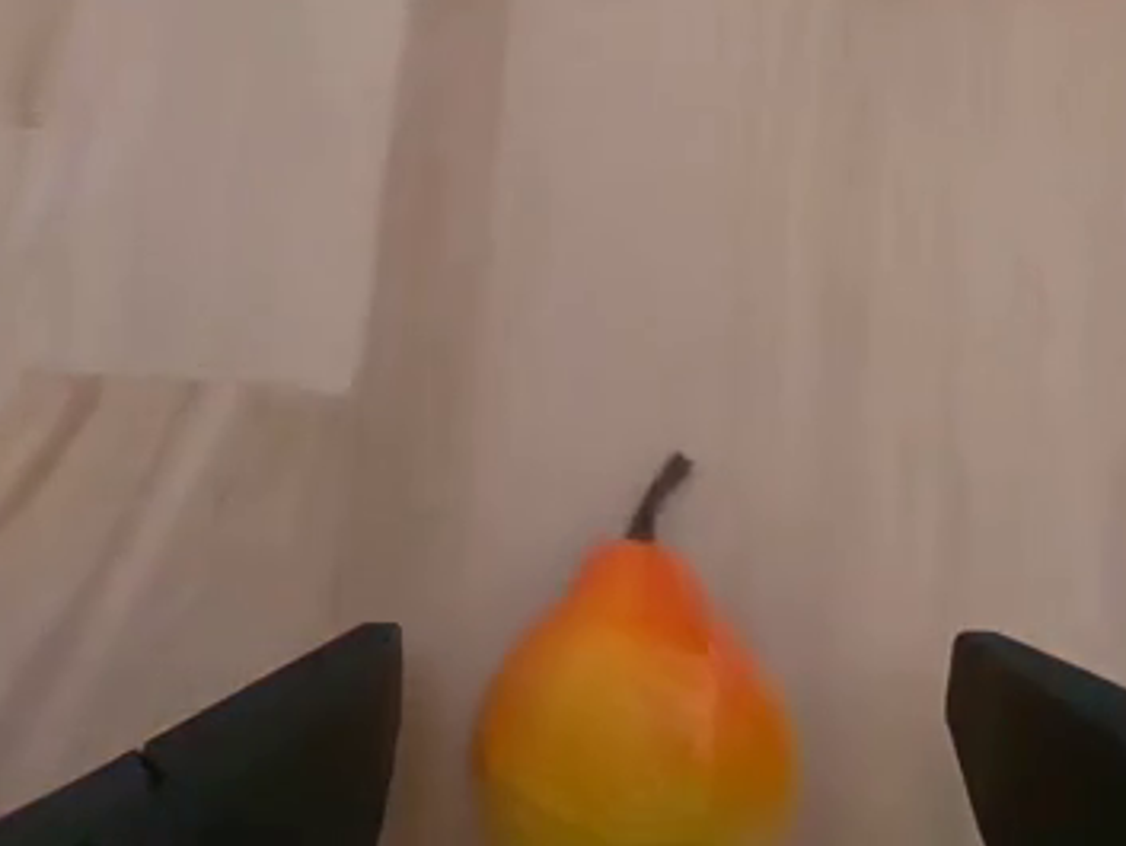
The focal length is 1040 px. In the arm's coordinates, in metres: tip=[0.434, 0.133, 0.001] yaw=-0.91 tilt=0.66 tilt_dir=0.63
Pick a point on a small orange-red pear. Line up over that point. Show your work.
Small orange-red pear: at (636, 726)
Where the gripper would land: (697, 665)
Error right in the image ≈ -0.008 m
Error up in the image ≈ -0.008 m
Image right, in the arm's axes = (cos(yaw), sin(yaw)) = (cos(-0.91), sin(-0.91)) = (0.614, -0.790)
Image up, in the arm's axes = (-sin(yaw), cos(yaw)) = (0.790, 0.614)
Move = error right × image right + error up × image up = -0.008 × (0.614, -0.790) + (-0.008) × (0.790, 0.614) = (-0.011, 0.001) m
Target = tip + move = (0.434, 0.133) + (-0.011, 0.001) = (0.423, 0.134) m
Length of the move = √((-0.011)² + 0.001²) = 0.011 m
Lined up already (within 0.02 m)? 0.011 < 0.02, so yes
